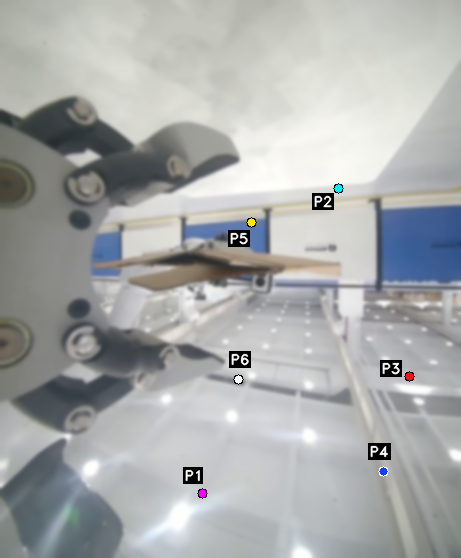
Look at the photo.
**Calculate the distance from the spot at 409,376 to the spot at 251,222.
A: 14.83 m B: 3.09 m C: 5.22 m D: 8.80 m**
C

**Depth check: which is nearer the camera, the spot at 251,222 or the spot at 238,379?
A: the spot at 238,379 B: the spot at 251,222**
B

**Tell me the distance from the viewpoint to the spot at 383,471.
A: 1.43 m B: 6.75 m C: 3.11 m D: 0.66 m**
C

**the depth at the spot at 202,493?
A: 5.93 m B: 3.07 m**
B

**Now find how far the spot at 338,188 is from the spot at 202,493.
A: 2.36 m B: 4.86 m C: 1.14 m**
B

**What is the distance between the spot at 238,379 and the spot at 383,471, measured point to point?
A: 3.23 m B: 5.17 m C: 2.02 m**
A

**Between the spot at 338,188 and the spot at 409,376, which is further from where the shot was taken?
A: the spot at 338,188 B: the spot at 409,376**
B

